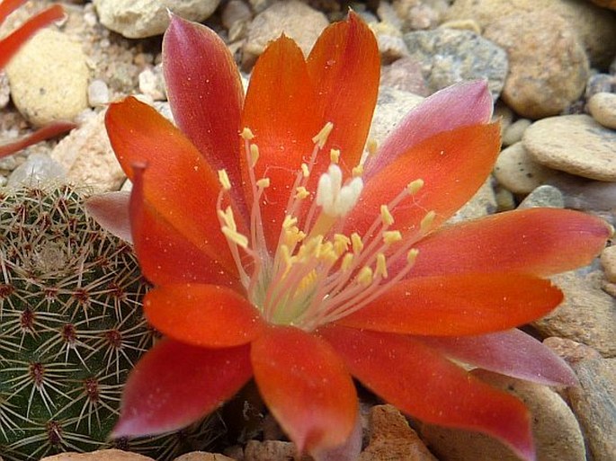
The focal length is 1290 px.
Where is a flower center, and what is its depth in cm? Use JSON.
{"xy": [316, 244], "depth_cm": 10.5}
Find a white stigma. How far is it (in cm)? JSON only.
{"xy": [337, 192], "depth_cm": 10.5}
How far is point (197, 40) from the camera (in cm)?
11.3
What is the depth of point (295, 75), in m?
0.112
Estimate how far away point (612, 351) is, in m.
0.126
